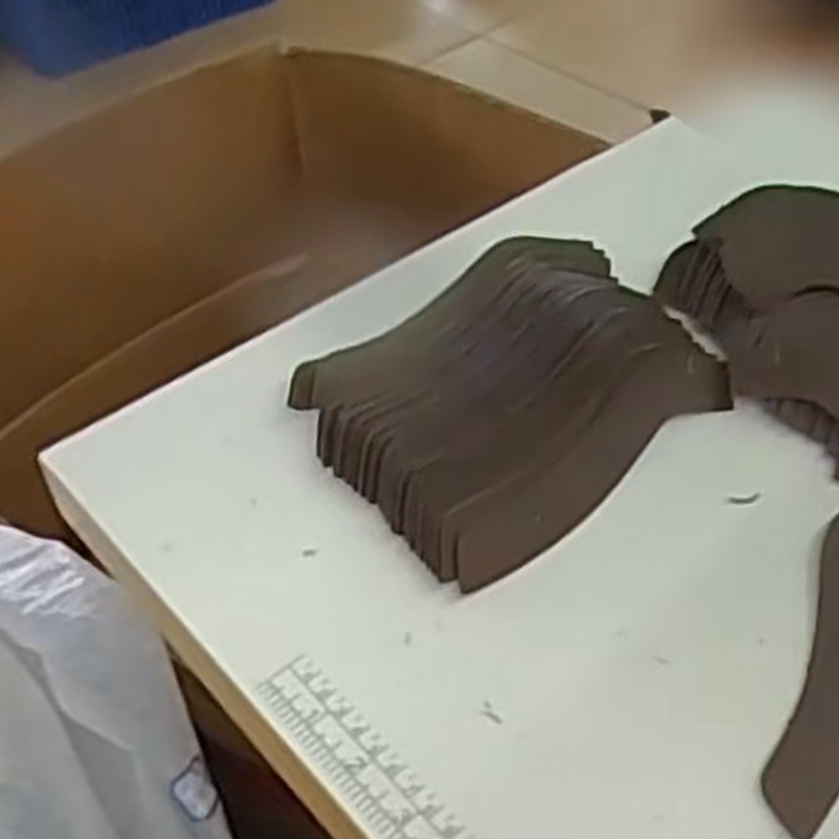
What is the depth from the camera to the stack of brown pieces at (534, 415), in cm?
50.8
